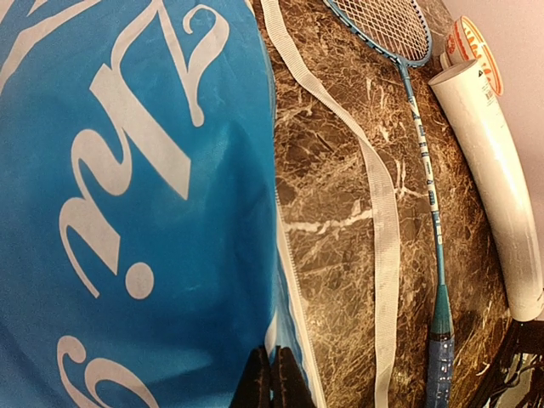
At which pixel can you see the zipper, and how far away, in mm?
(291,269), 165 mm

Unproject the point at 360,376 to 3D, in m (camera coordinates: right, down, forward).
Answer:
(0.071, 0.126, 0.182)

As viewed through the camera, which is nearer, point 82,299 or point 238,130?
point 82,299

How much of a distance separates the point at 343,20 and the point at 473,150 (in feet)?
0.646

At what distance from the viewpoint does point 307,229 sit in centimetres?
17.4

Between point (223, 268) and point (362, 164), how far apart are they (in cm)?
12.7

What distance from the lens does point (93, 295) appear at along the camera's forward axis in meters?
0.113

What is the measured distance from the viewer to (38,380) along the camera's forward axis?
0.091 meters

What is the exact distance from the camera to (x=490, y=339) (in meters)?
0.302

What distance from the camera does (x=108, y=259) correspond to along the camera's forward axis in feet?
0.389

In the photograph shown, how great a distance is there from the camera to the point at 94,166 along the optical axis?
0.394 ft

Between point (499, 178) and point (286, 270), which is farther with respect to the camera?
point (499, 178)

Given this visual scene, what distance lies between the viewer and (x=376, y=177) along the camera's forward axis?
0.209 metres

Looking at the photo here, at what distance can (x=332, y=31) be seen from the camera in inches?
8.32

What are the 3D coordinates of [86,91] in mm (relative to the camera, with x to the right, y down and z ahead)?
(-89, -57, 120)

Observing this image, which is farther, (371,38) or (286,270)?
(371,38)

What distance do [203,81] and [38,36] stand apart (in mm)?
101
